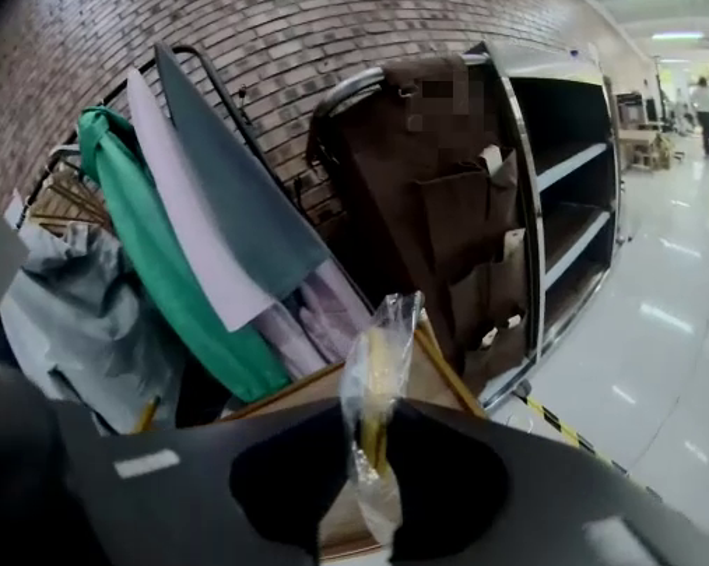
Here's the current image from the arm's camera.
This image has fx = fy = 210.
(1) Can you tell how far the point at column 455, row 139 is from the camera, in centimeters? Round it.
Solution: It's 29 cm away.
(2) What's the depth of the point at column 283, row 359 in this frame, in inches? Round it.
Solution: Maybe 19 in.
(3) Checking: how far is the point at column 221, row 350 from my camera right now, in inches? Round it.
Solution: Estimated at 14 in.
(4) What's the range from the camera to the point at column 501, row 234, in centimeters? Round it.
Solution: Its depth is about 36 cm.
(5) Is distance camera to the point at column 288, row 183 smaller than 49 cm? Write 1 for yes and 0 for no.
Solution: 0
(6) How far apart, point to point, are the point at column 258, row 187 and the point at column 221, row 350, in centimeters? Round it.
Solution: Roughly 29 cm.
